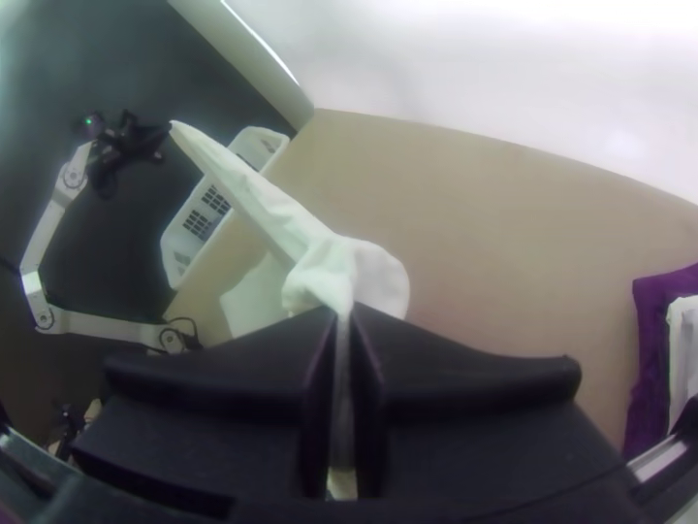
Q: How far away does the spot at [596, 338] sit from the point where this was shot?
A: 11.4in
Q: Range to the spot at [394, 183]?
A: 22.5in
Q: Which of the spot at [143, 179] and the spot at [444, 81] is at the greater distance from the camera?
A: the spot at [143, 179]
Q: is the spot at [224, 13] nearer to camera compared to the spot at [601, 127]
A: no
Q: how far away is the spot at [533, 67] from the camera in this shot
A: 16.5in
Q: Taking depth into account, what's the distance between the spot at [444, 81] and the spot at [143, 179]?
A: 55.4in
